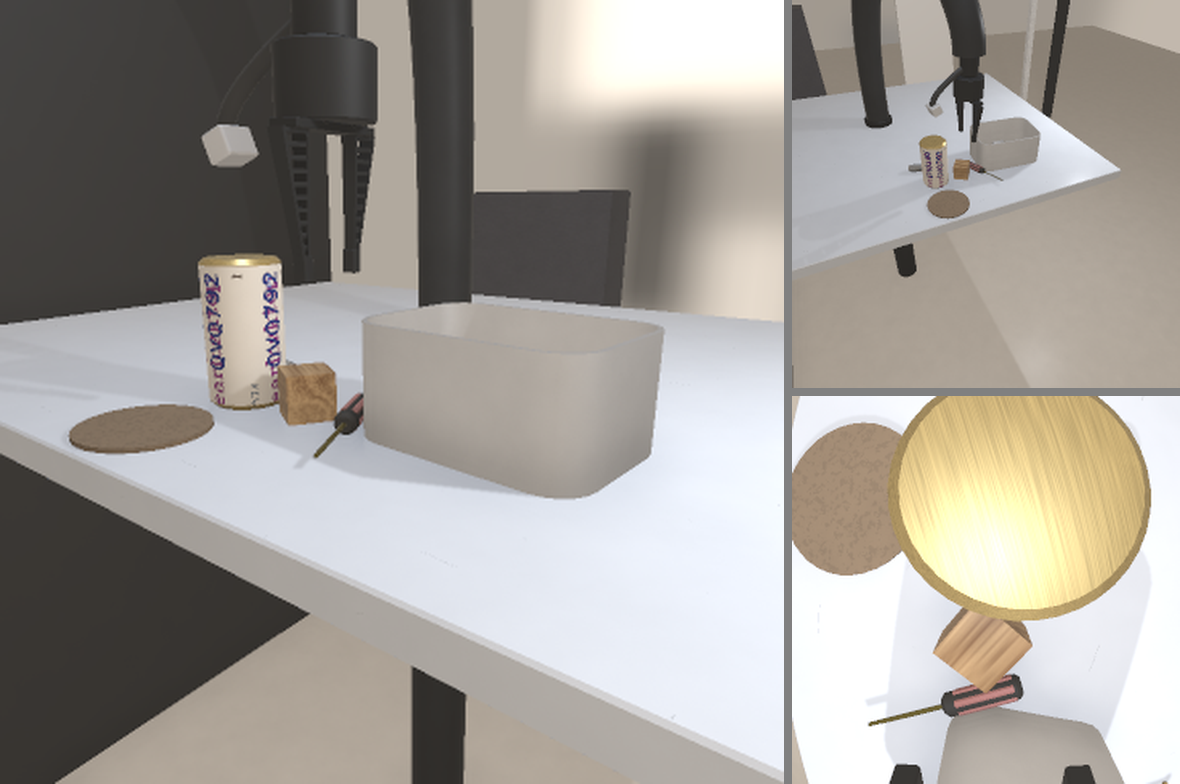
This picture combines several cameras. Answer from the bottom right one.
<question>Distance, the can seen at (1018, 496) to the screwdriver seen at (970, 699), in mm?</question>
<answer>approximately 154 millimeters</answer>
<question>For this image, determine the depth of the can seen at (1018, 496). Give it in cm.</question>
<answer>approximately 6.8 centimeters</answer>
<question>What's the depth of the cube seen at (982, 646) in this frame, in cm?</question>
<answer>approximately 16.2 centimeters</answer>
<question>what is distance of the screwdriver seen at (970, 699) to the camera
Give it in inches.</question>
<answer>approximately 7.5 inches</answer>
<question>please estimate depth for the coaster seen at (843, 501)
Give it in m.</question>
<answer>approximately 0.182 meters</answer>
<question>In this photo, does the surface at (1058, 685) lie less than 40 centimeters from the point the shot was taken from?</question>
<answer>yep</answer>
